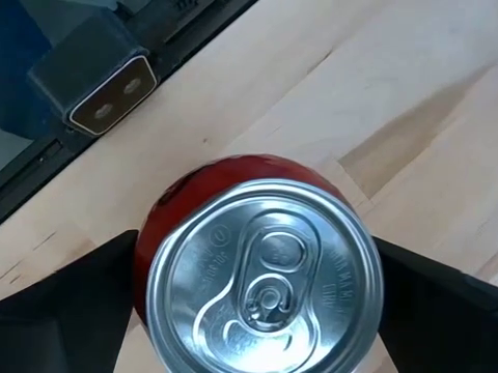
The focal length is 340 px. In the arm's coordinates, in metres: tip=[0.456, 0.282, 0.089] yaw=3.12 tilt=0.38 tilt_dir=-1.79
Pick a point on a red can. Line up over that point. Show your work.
Red can: at (263, 280)
Going straight down, the gripper lands at: (255, 242)
Gap right in the image ~ -0.004 m
Gap up in the image ~ -0.003 m
Image right, in the arm's axes = (cos(yaw), sin(yaw)) = (cos(3.12), sin(3.12)) = (-1.000, 0.022)
Image up, in the arm's axes = (-sin(yaw), cos(yaw)) = (-0.022, -1.000)
Move = gap right * image right + gap up * image up = -0.004 * (-1.000, 0.022) + (-0.003) * (-0.022, -1.000) = (0.004, 0.003) m
Target = tip + move = (0.456, 0.282) + (0.004, 0.003) = (0.460, 0.285) m
Distance to move = sqrt(0.004**2 + 0.003**2) = 0.005 m
Already lined up (within 0.02 m)? 0.005 < 0.02, so yes
